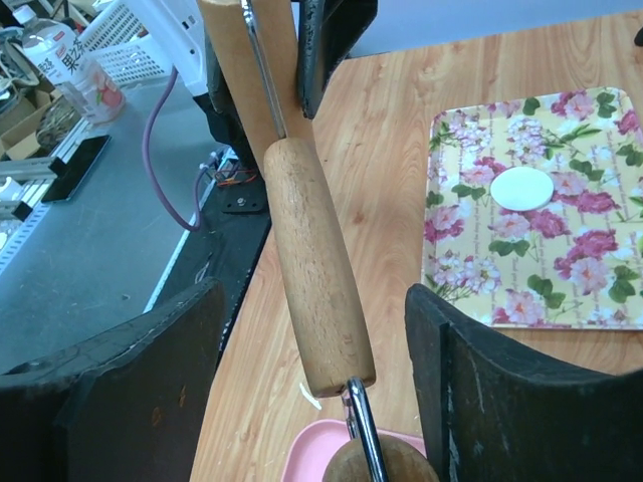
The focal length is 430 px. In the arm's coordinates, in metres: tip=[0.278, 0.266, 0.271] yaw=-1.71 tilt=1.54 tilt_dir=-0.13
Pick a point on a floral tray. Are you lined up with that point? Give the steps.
Floral tray: pixel (575, 263)
Spot straight below the gripper: (312, 290)
Gap right in the image: about 0.165 m
Gap up in the image: about 0.144 m
Image right, in the arm's axes = (cos(yaw), sin(yaw)) = (cos(-1.71), sin(-1.71)) = (-0.139, -0.990)
Image up, in the arm's axes = (-sin(yaw), cos(yaw)) = (0.990, -0.139)
Move = gap right * image right + gap up * image up = 0.165 * (-0.139, -0.990) + 0.144 * (0.990, -0.139) = (0.120, -0.183) m
Target = tip + move = (0.278, 0.266) + (0.120, -0.183) = (0.398, 0.083) m
Distance to move = sqrt(0.120^2 + (-0.183)^2) = 0.219 m
Lined up (within 0.02 m)? 0.219 >= 0.02, so no
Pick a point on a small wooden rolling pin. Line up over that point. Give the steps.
Small wooden rolling pin: pixel (324, 301)
Spot straight below the gripper: (312, 290)
Gap right in the image: about 0.007 m
Gap up in the image: about -0.011 m
Image right, in the arm's axes = (cos(yaw), sin(yaw)) = (cos(-1.71), sin(-1.71)) = (-0.139, -0.990)
Image up, in the arm's axes = (-sin(yaw), cos(yaw)) = (0.990, -0.139)
Move = gap right * image right + gap up * image up = 0.007 * (-0.139, -0.990) + (-0.011) * (0.990, -0.139) = (-0.012, -0.005) m
Target = tip + move = (0.278, 0.266) + (-0.012, -0.005) = (0.266, 0.261) m
Distance to move = sqrt((-0.012)^2 + (-0.005)^2) = 0.013 m
Lined up before the move (within 0.02 m)? 0.013 < 0.02, so yes
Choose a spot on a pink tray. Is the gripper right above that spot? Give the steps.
Pink tray: pixel (317, 442)
Spot straight below the gripper: (312, 290)
Gap right in the image: about -0.079 m
Gap up in the image: about 0.012 m (measured parallel to the ground, though from here the point appears below the landing spot)
Image right, in the arm's axes = (cos(yaw), sin(yaw)) = (cos(-1.71), sin(-1.71)) = (-0.139, -0.990)
Image up, in the arm's axes = (-sin(yaw), cos(yaw)) = (0.990, -0.139)
Move = gap right * image right + gap up * image up = -0.079 * (-0.139, -0.990) + 0.012 * (0.990, -0.139) = (0.023, 0.077) m
Target = tip + move = (0.278, 0.266) + (0.023, 0.077) = (0.301, 0.343) m
Distance to move = sqrt(0.023^2 + 0.077^2) = 0.080 m
Lined up (within 0.02 m)? 0.080 >= 0.02, so no
